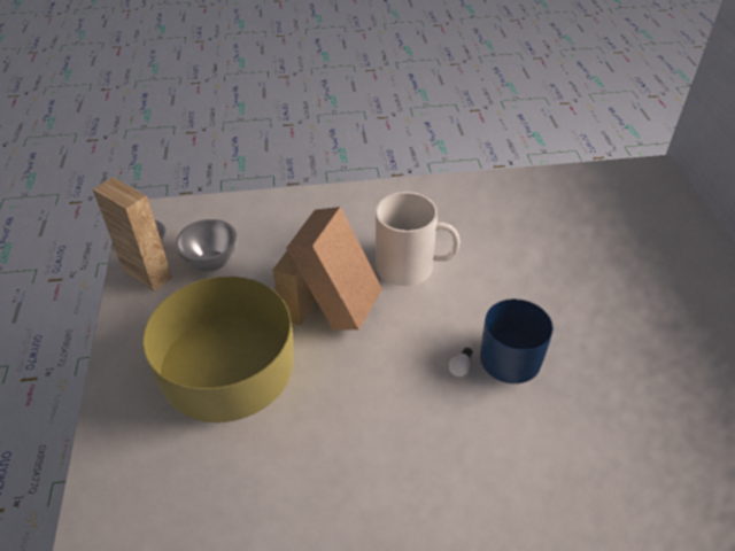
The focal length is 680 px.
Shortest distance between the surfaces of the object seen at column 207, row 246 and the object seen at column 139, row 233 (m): 0.020
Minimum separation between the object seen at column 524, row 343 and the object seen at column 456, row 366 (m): 0.010
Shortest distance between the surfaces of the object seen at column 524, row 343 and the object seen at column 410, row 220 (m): 0.130
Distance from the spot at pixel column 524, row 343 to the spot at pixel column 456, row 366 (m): 0.114
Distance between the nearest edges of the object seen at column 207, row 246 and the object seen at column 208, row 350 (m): 0.069
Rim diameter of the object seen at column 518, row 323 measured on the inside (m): 0.086
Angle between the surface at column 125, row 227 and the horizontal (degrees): 90
